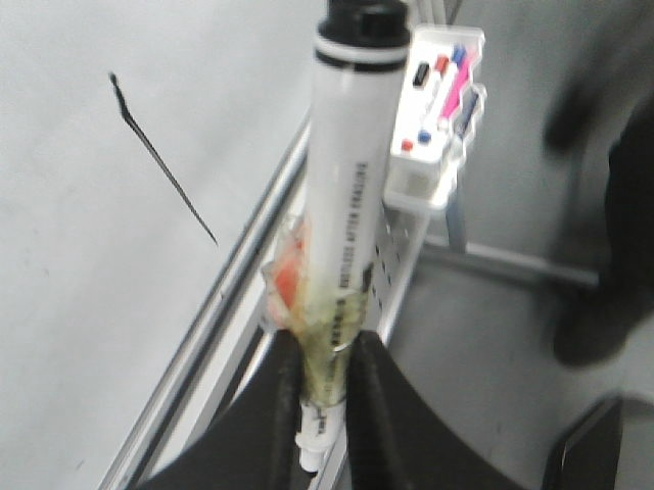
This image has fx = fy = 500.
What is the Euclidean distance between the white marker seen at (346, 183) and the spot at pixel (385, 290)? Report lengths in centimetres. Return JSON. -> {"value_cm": 64.2}
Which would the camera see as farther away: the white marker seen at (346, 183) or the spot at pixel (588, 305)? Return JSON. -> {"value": "spot at pixel (588, 305)"}
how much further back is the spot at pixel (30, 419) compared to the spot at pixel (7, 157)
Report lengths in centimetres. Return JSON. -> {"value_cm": 3.3}
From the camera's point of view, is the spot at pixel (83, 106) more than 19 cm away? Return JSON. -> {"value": true}
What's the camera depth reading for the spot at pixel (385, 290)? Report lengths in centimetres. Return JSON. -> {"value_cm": 72.0}
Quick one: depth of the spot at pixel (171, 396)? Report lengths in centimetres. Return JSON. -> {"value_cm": 33.2}
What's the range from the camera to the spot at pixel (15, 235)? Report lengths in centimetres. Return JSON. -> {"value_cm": 22.3}
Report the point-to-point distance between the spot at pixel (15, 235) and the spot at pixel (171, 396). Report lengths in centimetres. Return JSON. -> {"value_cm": 15.7}
